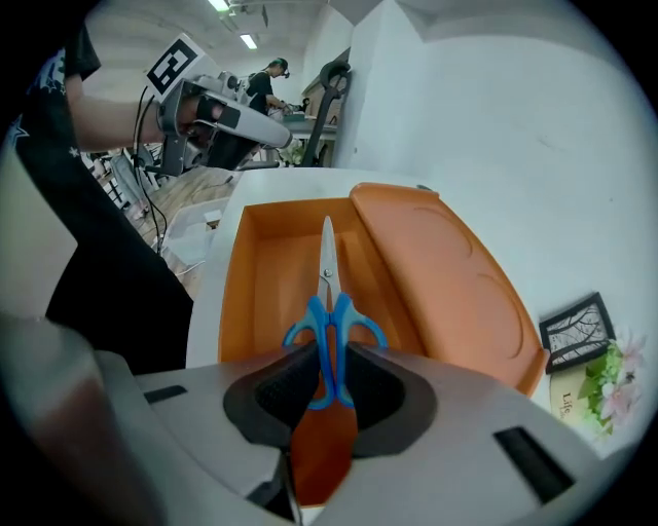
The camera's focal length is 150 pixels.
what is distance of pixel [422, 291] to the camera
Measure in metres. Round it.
~0.12 m
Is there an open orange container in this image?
yep
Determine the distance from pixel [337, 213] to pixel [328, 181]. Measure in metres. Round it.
~0.22 m
